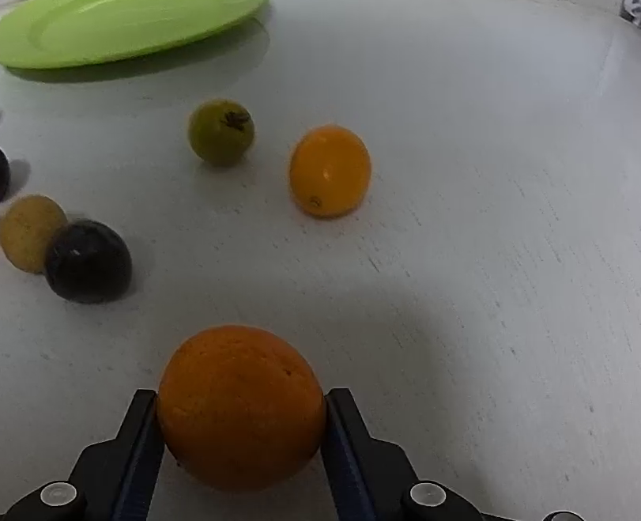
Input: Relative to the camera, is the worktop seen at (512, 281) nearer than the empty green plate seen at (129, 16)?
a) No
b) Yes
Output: b) Yes
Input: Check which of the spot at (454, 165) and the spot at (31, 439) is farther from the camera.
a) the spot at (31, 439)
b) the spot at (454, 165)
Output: b) the spot at (454, 165)
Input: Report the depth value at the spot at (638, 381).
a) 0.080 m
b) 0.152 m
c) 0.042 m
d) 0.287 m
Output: b) 0.152 m
